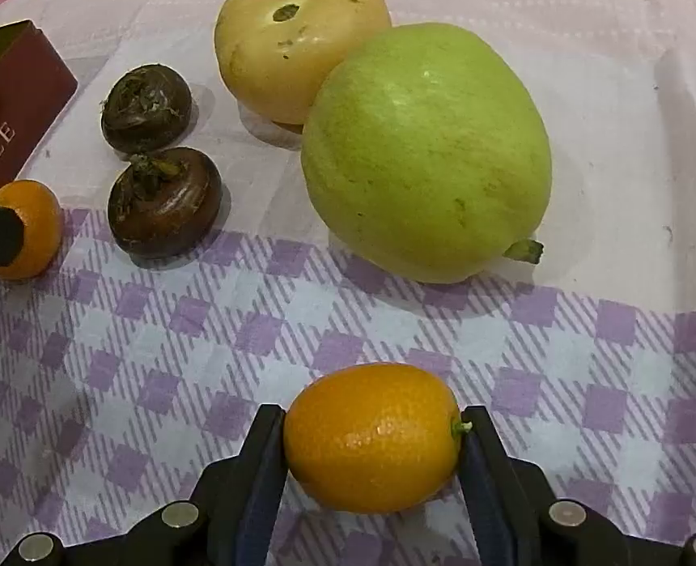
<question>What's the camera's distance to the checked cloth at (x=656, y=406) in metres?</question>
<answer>0.116m</answer>
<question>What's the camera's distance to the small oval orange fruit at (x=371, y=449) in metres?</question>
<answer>0.098m</answer>
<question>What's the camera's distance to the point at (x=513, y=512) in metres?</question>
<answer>0.075m</answer>
